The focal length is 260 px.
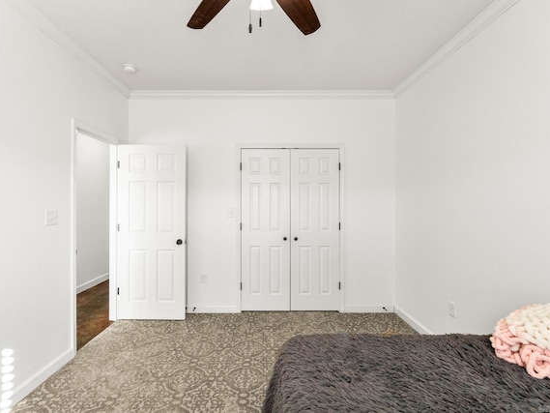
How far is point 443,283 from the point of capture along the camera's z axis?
2.44 metres

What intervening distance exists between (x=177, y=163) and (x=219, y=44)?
1.36 m

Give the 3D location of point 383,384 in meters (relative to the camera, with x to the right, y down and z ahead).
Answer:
(0.40, 0.66, 0.98)

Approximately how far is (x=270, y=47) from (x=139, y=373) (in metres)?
2.96

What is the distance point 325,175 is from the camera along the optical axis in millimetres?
3326

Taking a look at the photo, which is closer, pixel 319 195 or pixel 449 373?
pixel 449 373

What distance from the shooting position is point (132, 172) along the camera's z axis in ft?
9.88

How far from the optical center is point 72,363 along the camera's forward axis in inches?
86.5

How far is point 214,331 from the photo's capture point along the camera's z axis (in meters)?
2.78

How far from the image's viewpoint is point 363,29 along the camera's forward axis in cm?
211

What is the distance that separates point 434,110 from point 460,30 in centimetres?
64

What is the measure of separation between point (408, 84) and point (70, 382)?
4178 mm

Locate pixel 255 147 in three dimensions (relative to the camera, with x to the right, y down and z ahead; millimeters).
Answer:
(-247, -739, 3285)

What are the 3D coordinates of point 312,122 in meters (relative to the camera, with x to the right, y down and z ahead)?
(0.47, -1.05, 3.31)

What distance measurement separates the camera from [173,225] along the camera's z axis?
305 centimetres

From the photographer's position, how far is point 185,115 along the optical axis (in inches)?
127

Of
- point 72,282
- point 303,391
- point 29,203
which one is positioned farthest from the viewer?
point 72,282

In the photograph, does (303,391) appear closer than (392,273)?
Yes

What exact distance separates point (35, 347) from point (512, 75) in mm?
3807

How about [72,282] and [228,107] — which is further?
[228,107]

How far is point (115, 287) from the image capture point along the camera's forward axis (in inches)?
119

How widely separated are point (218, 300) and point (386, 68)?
3231 millimetres

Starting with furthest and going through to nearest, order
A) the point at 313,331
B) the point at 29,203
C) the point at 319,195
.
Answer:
1. the point at 319,195
2. the point at 313,331
3. the point at 29,203
